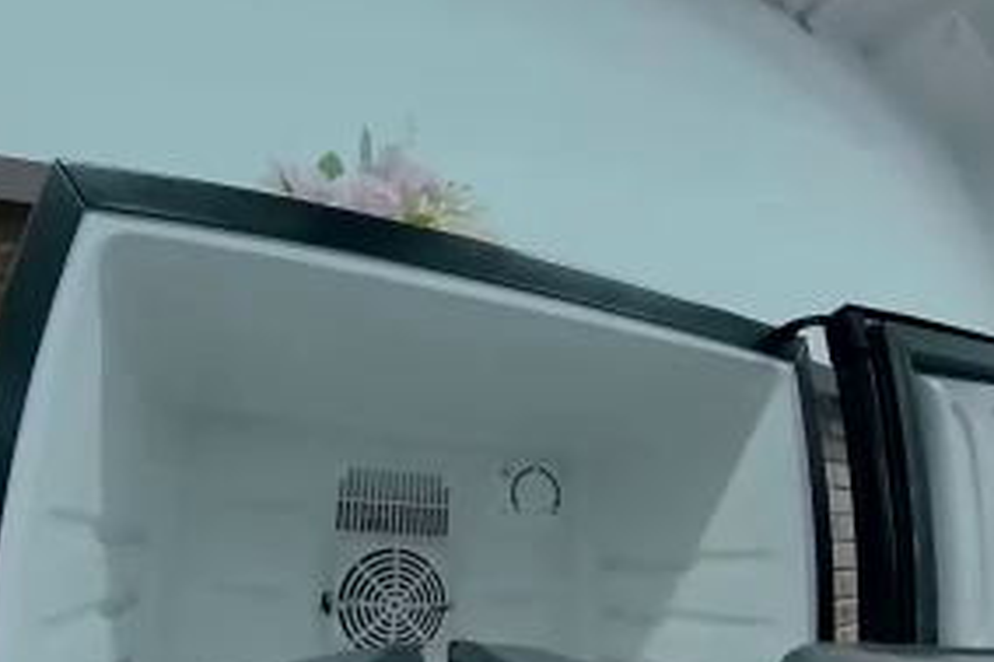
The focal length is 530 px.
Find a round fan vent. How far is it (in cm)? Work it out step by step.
Location: (393, 600)
Edge pixels: (337, 597), (446, 597)
Apparent size = 446 - 337 = 109 px
True size ≈ 8.6 cm
Depth = focal length × true size / apparent size = 530 × 8.6 / 109 = 41.8 cm
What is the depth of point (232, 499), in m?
0.374
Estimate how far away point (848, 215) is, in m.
1.044
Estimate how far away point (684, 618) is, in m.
0.334
